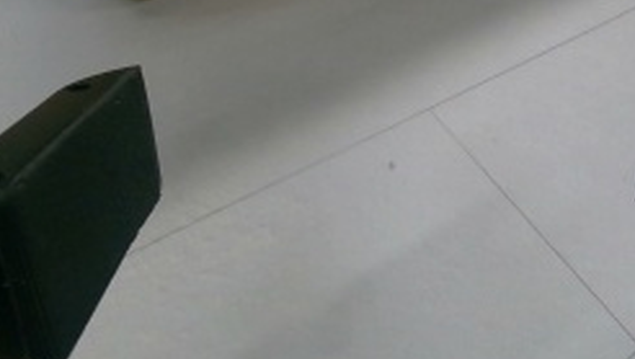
(1) depth of the spot at pixel (323,104)
I need it in cm.
Solution: 19
(2) hey which is further back, the spot at pixel (181,96) or the spot at pixel (138,275)
Solution: spot at pixel (181,96)
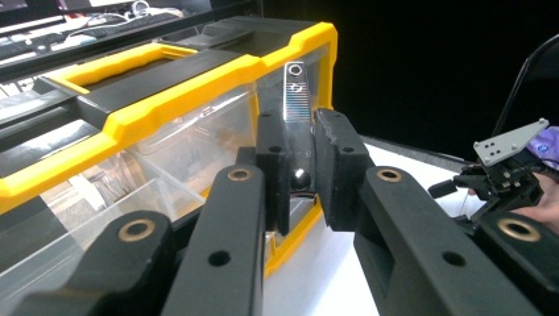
(3) depth of the organizer at (198,84)
I need it in cm.
Solution: 21
(4) hey which is further back, the spot at pixel (172,169) or the strip at (297,99)
Solution: spot at pixel (172,169)
